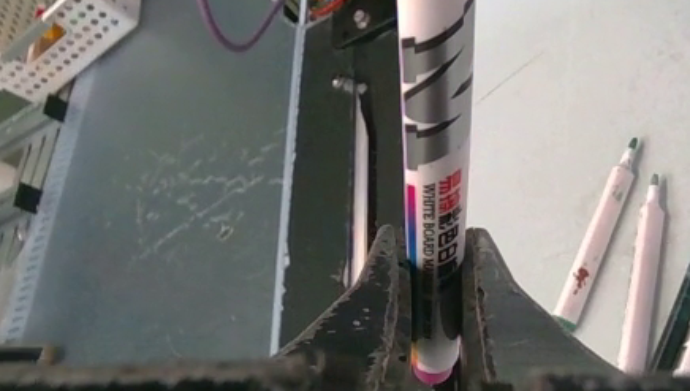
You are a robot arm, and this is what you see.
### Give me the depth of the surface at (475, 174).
It's roughly 42.1 cm from the lens.

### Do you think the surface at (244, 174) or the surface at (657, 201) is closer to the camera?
Looks like the surface at (657, 201).

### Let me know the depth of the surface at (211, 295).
53.8 cm from the camera.

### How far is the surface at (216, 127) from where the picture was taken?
Maybe 62.9 cm.

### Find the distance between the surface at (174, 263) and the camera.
Approximately 58.6 cm.

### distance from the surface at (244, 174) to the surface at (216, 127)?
The distance is about 7.9 cm.

